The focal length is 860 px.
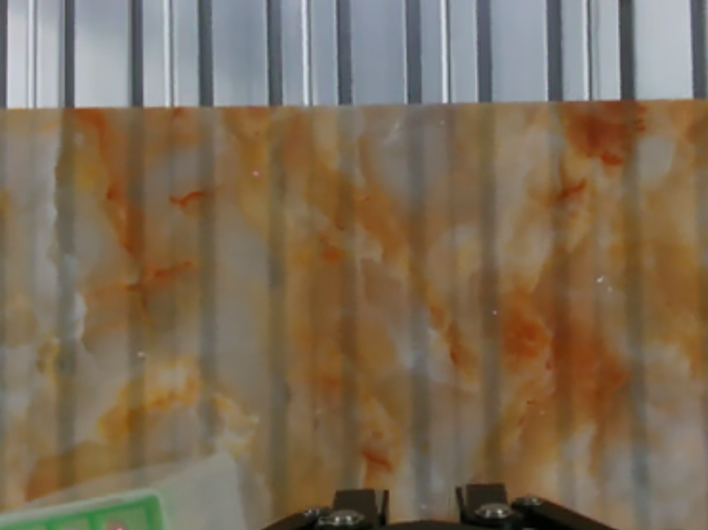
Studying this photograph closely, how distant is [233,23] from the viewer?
1.679 feet

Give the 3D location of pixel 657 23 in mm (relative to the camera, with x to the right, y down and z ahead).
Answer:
(172, -137, 480)

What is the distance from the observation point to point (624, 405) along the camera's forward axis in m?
0.470

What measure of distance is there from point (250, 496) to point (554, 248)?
8.72 inches

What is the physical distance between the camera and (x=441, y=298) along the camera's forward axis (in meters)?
0.486

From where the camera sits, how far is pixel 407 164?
49.3 cm

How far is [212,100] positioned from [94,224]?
0.099 metres

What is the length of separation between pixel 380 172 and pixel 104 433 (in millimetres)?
217

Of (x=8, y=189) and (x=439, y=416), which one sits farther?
(x=8, y=189)

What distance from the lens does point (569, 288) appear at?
47.7cm

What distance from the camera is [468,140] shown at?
48.9cm

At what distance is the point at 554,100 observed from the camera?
48.5cm

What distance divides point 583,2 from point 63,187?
31.7 cm

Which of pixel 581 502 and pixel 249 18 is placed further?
pixel 249 18

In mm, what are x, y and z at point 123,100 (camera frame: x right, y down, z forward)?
(-134, -96, 517)

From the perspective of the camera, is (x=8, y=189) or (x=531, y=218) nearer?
(x=531, y=218)

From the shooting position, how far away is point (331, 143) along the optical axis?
0.499 m

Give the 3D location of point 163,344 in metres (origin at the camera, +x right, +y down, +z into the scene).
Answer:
(-0.109, 0.045, 0.504)

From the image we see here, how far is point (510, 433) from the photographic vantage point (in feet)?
1.564

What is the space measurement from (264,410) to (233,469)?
0.123 feet

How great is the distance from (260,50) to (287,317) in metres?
0.156
